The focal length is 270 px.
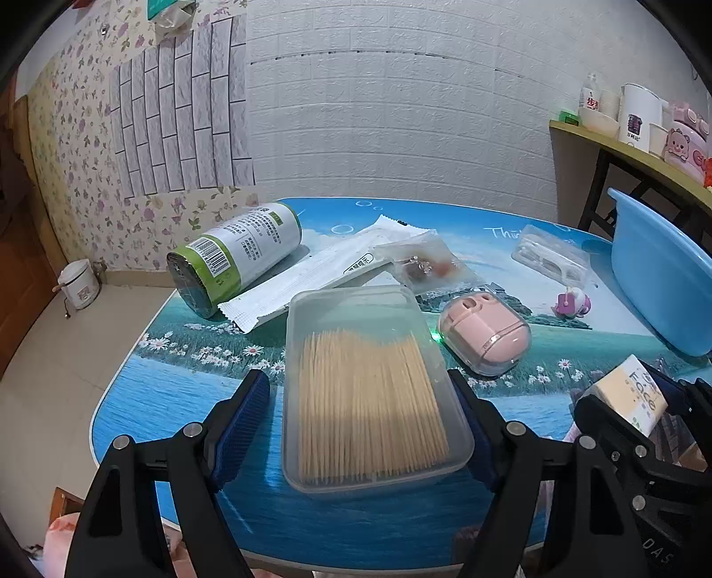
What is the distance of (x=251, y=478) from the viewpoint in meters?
0.088

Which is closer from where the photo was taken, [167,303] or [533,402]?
[533,402]

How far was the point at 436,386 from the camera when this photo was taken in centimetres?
10.0

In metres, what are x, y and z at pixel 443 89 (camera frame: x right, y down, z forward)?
(0.238, -0.566, 0.540)

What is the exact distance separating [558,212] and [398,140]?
0.594 m

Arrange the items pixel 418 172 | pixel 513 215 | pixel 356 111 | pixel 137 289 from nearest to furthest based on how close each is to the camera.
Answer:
pixel 513 215, pixel 356 111, pixel 418 172, pixel 137 289

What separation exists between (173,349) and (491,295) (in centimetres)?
18.9

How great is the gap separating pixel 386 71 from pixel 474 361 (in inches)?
29.66

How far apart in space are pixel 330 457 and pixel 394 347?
0.193 ft

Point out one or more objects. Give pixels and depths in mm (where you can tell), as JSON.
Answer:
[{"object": "clear snack bag", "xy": [423, 267]}, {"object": "pink earbud case", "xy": [485, 329], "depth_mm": 118}, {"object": "clear toothpick box", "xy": [365, 391]}, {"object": "green-white can", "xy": [236, 258], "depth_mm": 153}, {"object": "white sachet", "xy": [311, 275], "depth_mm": 172}]

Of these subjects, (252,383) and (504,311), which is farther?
(504,311)

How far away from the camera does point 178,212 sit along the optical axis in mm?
844

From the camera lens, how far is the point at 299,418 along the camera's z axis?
0.293ft

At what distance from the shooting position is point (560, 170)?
0.615 m

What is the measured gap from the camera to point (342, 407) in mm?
95

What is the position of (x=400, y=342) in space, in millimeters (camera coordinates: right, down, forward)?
(21, 19, 125)

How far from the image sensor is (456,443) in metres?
0.075

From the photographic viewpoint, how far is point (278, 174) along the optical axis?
75.0 cm
